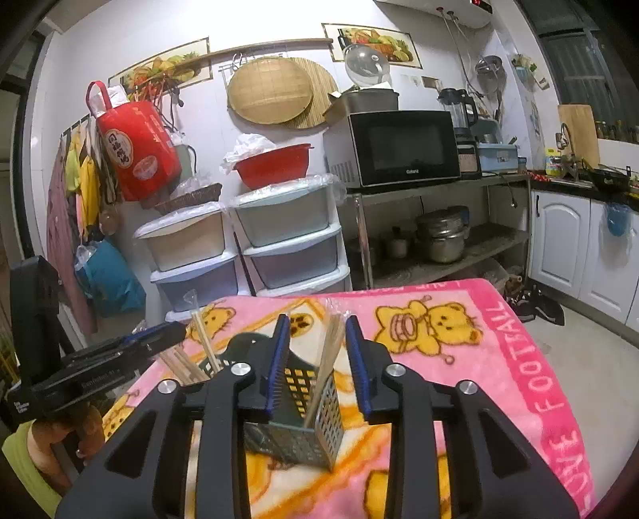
the dark perforated utensil caddy at pixel x=308, y=435 z-depth - 18.4 centimetres
the pink bear blanket at pixel x=479, y=359 depth from viewpoint - 31.0 centimetres
closer one (the surface at x=253, y=307, the surface at x=238, y=395) - the surface at x=238, y=395
more distant: the surface at x=259, y=164 or the surface at x=230, y=353 - the surface at x=259, y=164
camera-to-microwave at pixel x=403, y=148 distance - 73.5 centimetres
the surface at x=288, y=252 z distance from camera - 78.0 centimetres
